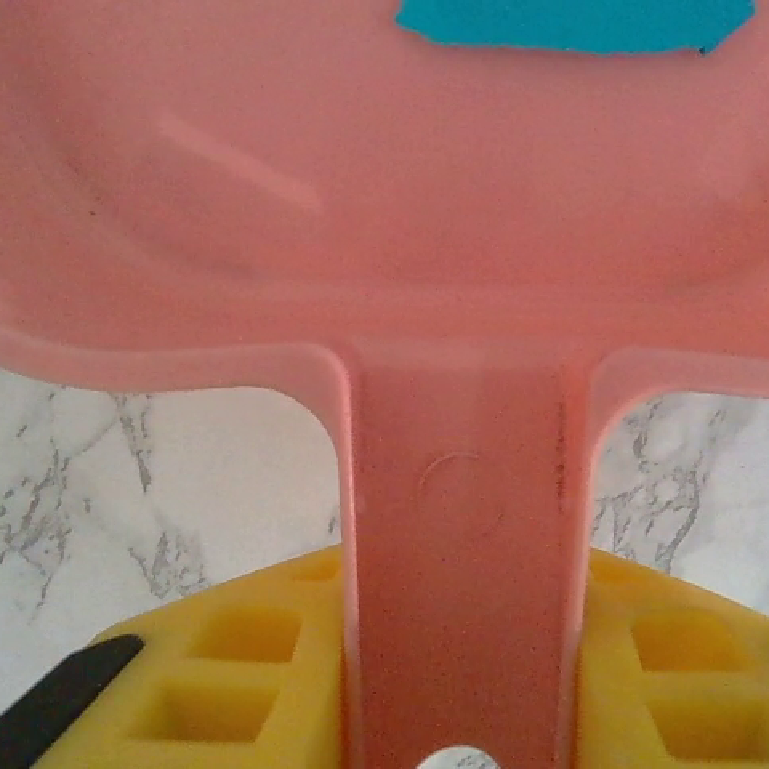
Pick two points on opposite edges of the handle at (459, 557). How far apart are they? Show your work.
True span ≈ 2.5 cm
Edge pixels: (346, 555), (585, 560)
Span in pixels = sqrt((585 - 346)^2 + (560 - 555)^2) = 239 px
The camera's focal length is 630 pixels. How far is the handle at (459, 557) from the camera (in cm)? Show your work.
Distance = focal length * true span / span in pixels = 630 * 2.5 / 239 = 6.6 cm
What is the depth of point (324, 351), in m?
0.06
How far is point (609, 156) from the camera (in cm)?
8.9
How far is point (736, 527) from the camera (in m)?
0.14
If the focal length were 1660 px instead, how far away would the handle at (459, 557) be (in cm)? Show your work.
Distance = focal length * true span / span in pixels = 1660 * 2.5 / 239 = 17.4 cm
